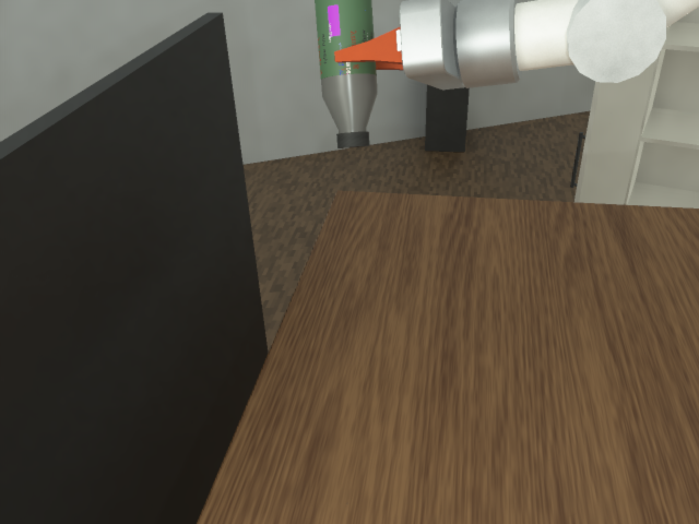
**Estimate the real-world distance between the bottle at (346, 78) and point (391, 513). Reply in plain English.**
The actual distance between the bottle at (346, 78) and point (391, 513) is close to 35.9 cm.

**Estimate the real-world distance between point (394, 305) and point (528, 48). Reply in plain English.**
The actual distance between point (394, 305) and point (528, 48) is close to 28.8 cm.

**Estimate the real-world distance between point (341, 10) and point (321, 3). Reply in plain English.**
The actual distance between point (341, 10) and point (321, 3) is close to 2.1 cm.

